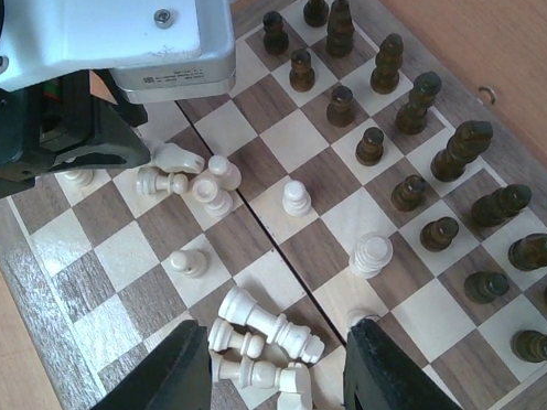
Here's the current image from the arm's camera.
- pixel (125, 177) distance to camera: 26.0 cm
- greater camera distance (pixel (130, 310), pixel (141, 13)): pixel (130, 310)
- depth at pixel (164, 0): 12.7 cm
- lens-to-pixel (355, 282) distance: 22.9 cm
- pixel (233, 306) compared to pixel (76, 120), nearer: pixel (76, 120)
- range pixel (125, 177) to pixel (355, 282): 14.8 cm
